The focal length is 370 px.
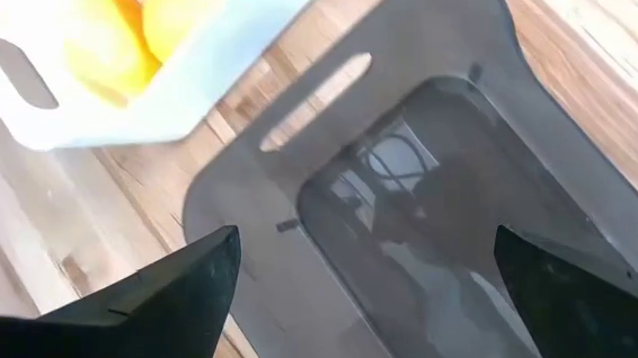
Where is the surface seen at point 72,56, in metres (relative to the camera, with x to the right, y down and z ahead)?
(-0.138, -0.069, 0.215)

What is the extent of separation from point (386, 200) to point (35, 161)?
0.275m

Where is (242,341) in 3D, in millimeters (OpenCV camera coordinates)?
(-48, 104, 236)

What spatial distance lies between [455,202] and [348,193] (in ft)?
0.190

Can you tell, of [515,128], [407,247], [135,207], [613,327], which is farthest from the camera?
[135,207]

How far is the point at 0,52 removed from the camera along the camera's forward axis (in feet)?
0.682

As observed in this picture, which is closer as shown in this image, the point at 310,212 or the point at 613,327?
the point at 613,327

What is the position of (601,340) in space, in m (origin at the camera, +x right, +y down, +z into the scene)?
(0.054, 0.031, 0.067)

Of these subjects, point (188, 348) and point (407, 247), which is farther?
point (407, 247)

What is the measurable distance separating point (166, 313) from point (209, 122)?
18.3 cm

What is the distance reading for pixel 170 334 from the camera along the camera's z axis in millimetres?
73

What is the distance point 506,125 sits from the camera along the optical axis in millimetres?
177

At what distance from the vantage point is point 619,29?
6.27 inches

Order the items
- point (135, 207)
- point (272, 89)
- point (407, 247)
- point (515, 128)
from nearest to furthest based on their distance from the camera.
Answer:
point (515, 128), point (407, 247), point (272, 89), point (135, 207)

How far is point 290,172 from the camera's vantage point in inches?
8.64

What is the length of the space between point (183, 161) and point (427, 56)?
6.52 inches

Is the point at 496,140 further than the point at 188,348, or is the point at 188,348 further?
the point at 496,140

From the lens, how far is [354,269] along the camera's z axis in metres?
0.207

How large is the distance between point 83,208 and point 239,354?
15.8 cm

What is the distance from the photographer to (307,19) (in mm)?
213

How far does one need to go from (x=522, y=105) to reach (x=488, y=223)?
0.061m

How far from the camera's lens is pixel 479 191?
18.2 centimetres

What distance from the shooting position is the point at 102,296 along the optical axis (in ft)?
0.222
